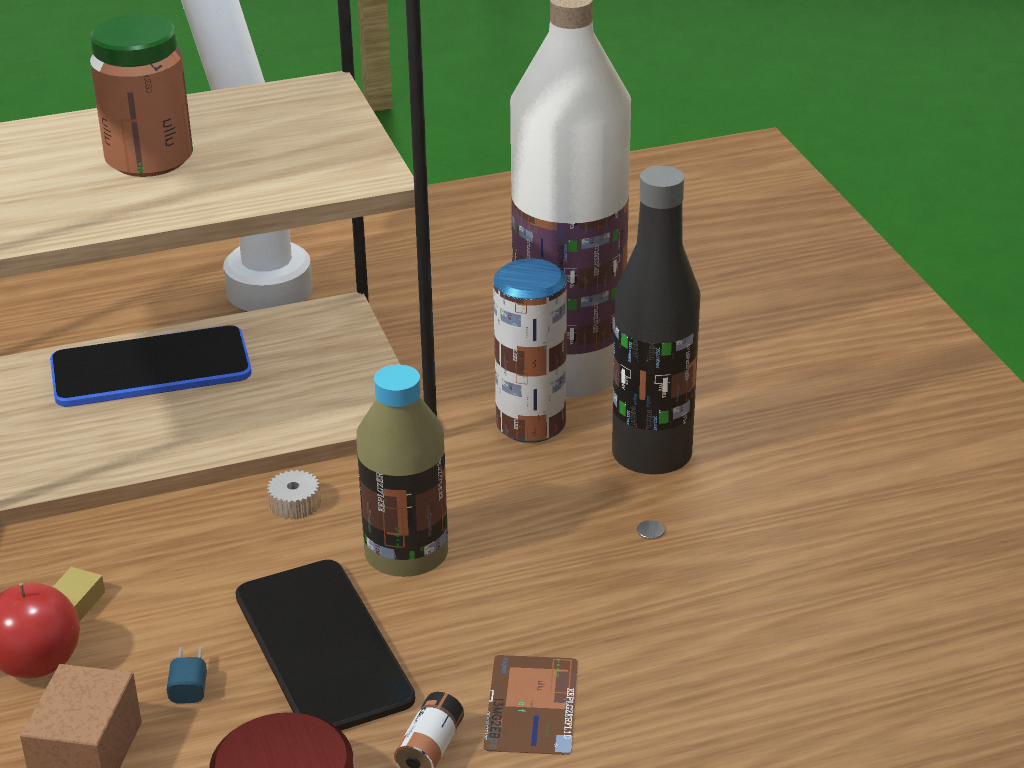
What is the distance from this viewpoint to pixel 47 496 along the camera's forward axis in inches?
54.34

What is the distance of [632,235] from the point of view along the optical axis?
1.704 m

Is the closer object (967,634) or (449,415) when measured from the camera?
(967,634)

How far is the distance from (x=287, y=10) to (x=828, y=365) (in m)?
2.826

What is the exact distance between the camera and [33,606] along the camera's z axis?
3.998 ft

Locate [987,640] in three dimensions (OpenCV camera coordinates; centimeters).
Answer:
(31.1, 16.8, 126.5)

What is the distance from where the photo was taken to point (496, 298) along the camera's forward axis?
1.392 meters

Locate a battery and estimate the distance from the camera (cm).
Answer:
[430, 732], 116.6 cm

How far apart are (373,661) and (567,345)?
33.6 cm

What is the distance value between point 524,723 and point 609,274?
1.271 feet

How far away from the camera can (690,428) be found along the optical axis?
1413mm

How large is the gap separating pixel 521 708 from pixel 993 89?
9.351 feet

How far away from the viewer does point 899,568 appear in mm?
1326

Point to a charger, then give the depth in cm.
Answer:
(187, 678), 121.6 cm

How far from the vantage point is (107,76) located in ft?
4.289

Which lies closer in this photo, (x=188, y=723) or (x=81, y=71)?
(x=188, y=723)

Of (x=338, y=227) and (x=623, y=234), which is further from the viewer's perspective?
(x=338, y=227)

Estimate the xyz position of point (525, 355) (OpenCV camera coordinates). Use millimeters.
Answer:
(10, -21, 1402)

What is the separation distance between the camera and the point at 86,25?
4092 millimetres
